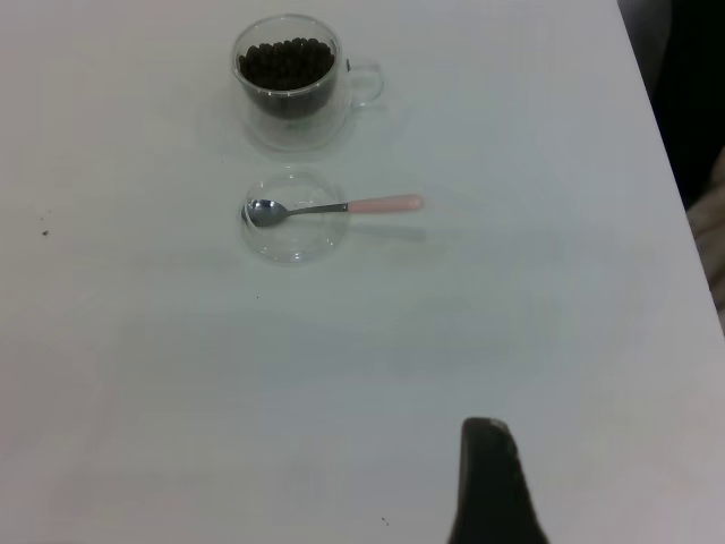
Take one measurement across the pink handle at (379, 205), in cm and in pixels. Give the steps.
Actual span: about 5.9 cm
Endpoints: (348, 209), (423, 201)
Apparent span = sqrt((423 - 348)^2 + (209 - 201)^2) = 75 px
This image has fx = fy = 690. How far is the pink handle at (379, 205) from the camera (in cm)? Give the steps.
Distance = focal length * actual span / apparent span = 690 * 5.9 / 75 = 54.3 cm
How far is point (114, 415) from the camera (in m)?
0.48
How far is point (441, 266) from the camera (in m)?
0.53
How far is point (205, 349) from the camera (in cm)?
50.4
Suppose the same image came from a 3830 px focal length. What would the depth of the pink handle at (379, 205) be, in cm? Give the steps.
Distance = focal length * actual span / apparent span = 3830 * 5.9 / 75 = 301.3 cm
